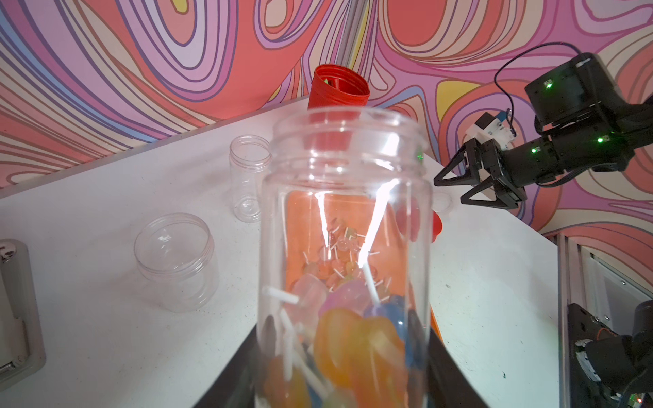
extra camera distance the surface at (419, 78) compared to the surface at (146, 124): 212 millimeters
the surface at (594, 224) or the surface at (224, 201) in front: The surface at (224, 201)
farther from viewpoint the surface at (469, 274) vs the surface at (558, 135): The surface at (469, 274)
